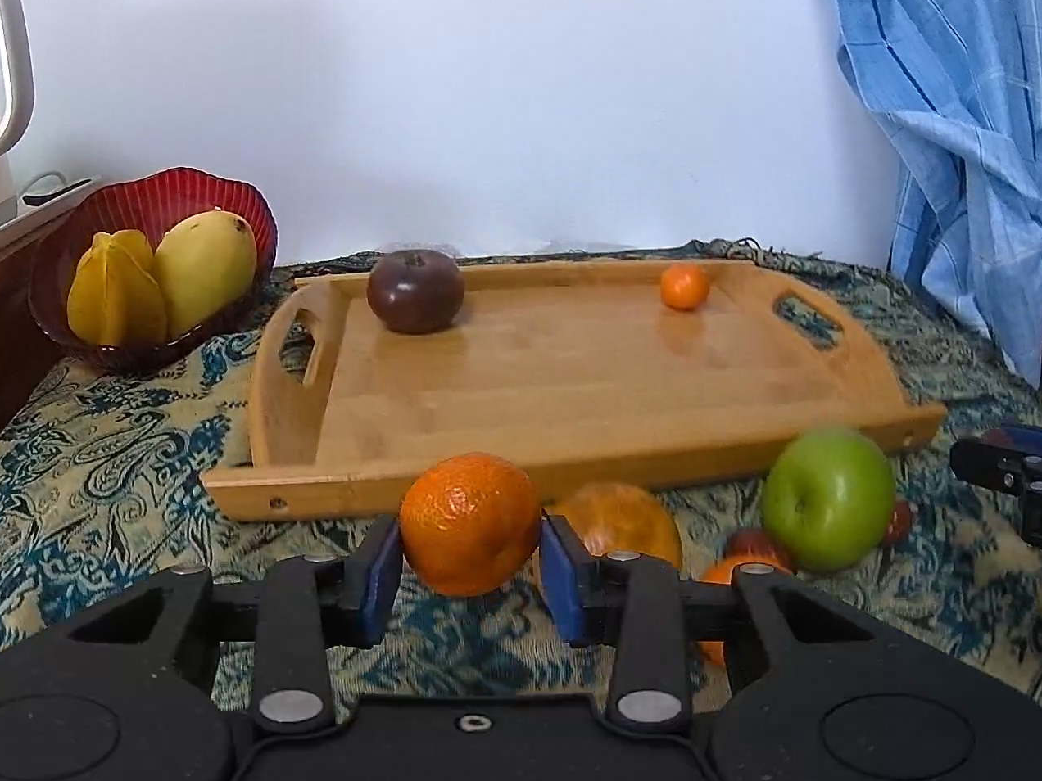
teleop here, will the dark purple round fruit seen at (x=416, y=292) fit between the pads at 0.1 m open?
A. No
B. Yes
B.
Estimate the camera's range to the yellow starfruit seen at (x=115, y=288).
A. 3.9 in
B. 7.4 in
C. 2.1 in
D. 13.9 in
D.
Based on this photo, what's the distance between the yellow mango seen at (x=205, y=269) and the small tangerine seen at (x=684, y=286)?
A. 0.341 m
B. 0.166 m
A.
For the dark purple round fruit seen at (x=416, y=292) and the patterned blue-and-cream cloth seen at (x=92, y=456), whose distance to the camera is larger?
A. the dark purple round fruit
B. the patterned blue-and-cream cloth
A.
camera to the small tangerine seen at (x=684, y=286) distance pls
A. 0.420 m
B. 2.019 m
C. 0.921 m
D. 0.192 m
A.
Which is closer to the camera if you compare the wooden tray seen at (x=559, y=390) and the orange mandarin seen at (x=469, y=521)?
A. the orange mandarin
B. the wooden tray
A.
